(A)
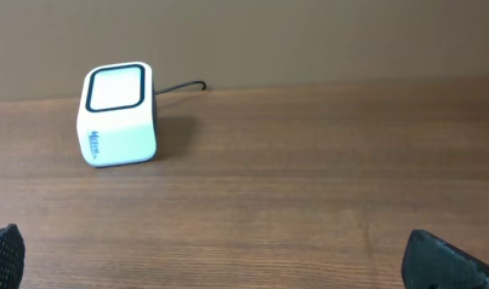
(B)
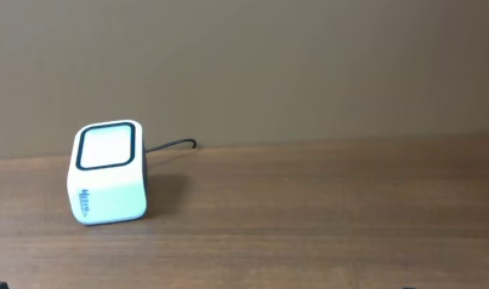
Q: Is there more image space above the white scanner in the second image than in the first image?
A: Yes.
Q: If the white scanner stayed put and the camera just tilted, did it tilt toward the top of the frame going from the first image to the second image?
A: Yes.
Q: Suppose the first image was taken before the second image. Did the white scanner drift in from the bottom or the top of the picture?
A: The top.
